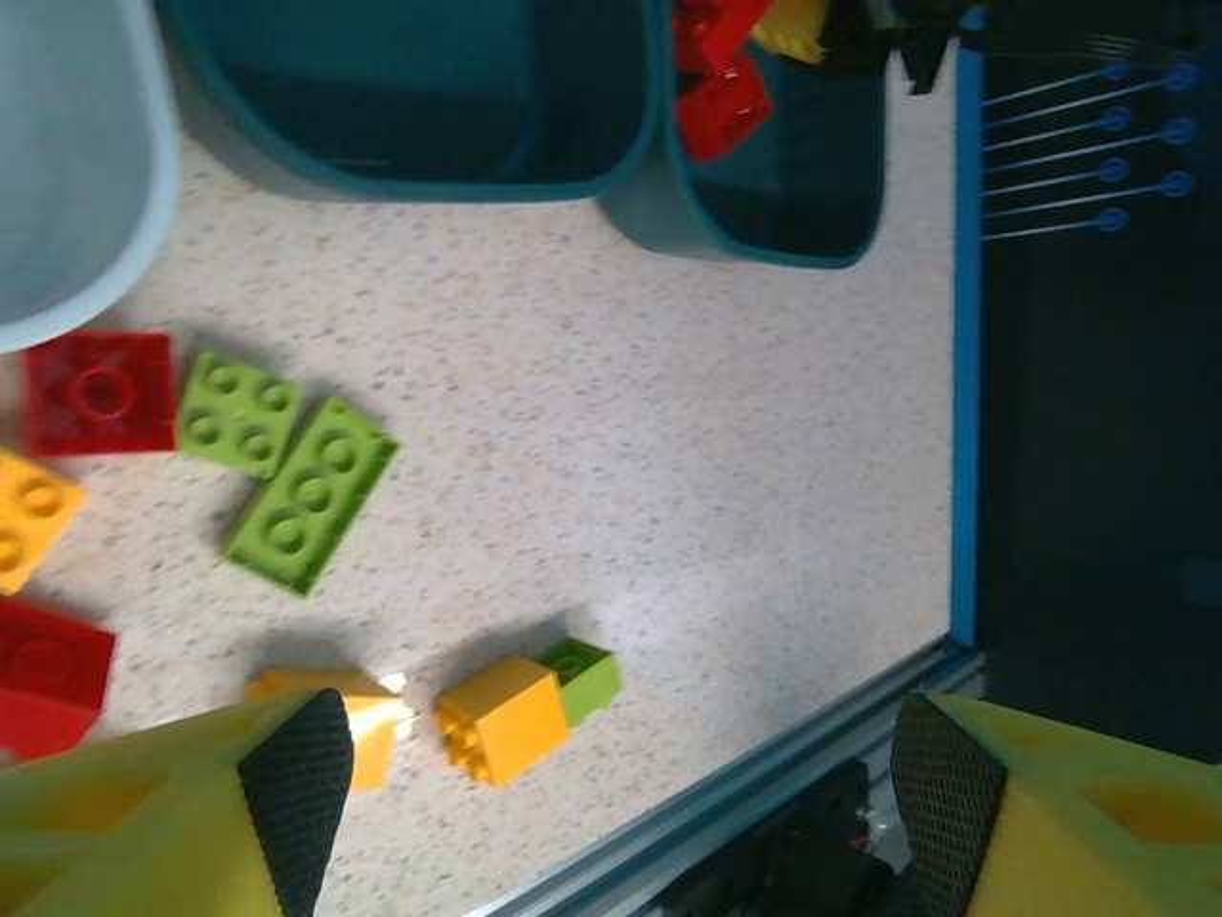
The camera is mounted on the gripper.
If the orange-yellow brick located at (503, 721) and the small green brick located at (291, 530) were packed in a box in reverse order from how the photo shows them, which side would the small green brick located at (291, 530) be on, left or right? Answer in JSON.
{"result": "right"}
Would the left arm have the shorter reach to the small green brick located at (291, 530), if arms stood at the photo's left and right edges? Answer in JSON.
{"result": "yes"}
